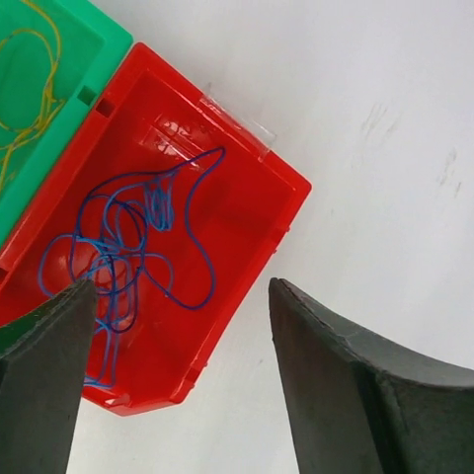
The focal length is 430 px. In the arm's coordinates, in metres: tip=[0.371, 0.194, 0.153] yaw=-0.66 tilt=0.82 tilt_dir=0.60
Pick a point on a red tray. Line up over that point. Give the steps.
Red tray: pixel (176, 338)
Going straight down, the gripper lands at: (116, 240)
Offset right in the picture ≈ 0.027 m
Offset up in the picture ≈ -0.054 m
Picture right, in the arm's axes = (cos(yaw), sin(yaw)) = (cos(-0.66), sin(-0.66)) = (0.790, -0.613)
Picture up, in the arm's axes = (-sin(yaw), cos(yaw)) = (0.613, 0.790)
Move = offset right × picture right + offset up × picture up = 0.027 × (0.790, -0.613) + (-0.054) × (0.613, 0.790) = (-0.012, -0.059) m
Target = tip + move = (0.371, 0.194) + (-0.012, -0.059) = (0.359, 0.135) m
Distance to move = √((-0.012)² + (-0.059)²) = 0.060 m
Already lined up (within 0.02 m)? 0.060 ≥ 0.02, so no
